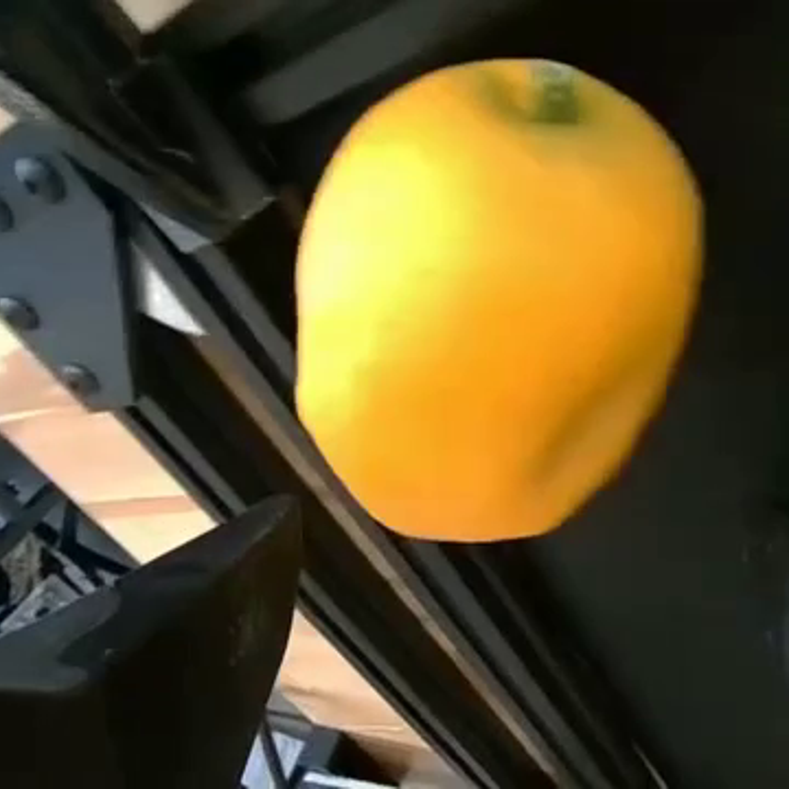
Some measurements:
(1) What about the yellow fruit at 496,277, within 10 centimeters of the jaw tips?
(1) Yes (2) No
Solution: 1
